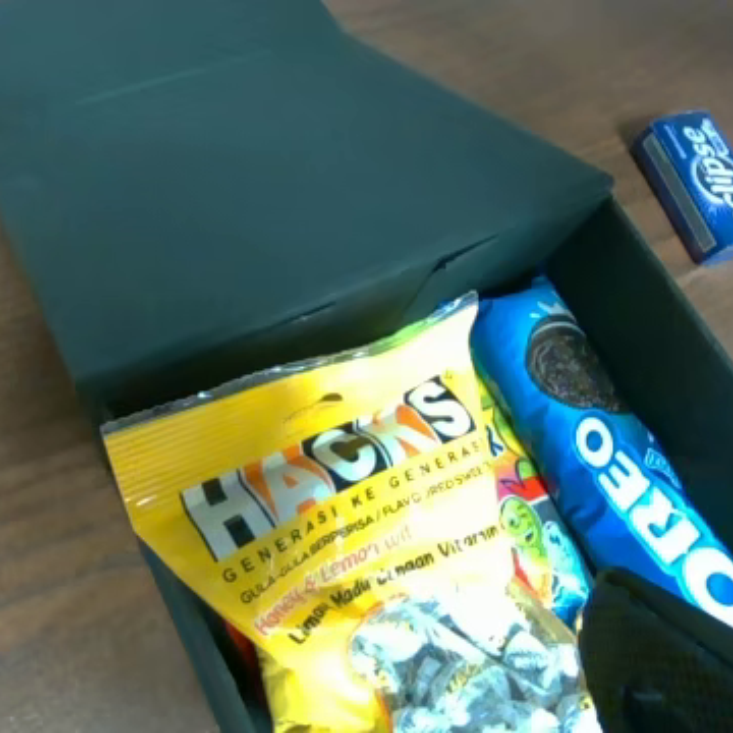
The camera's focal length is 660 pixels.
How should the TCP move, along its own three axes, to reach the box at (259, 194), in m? left: 0.006 m, up: 0.023 m, forward: 0.173 m
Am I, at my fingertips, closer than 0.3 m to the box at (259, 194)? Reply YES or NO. YES
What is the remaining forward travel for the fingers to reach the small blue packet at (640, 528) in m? approx. 0.113 m
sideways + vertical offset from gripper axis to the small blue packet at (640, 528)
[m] right: 0.129 m, down: 0.081 m
